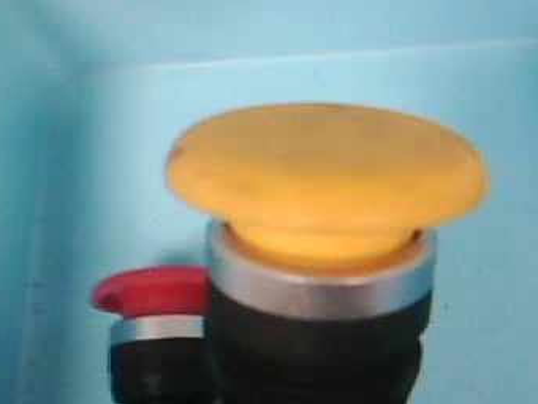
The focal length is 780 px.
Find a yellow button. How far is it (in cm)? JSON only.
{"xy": [323, 200], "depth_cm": 8.1}
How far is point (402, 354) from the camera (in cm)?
9.7
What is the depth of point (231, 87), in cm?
24.8
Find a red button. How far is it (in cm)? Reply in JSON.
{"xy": [147, 328], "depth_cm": 18.2}
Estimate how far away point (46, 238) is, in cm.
22.8
